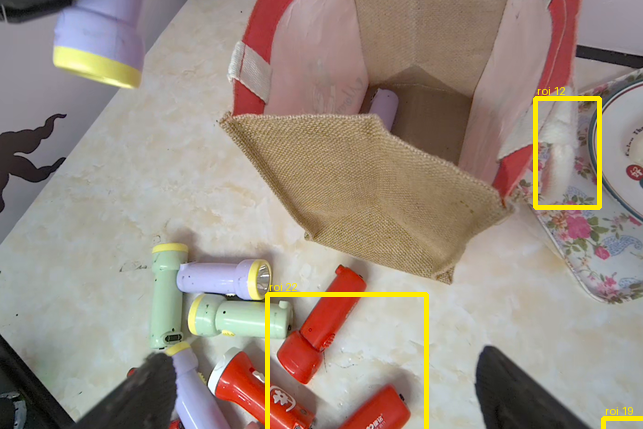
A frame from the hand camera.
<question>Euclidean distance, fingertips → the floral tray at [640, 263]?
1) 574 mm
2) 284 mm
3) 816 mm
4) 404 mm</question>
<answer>4</answer>
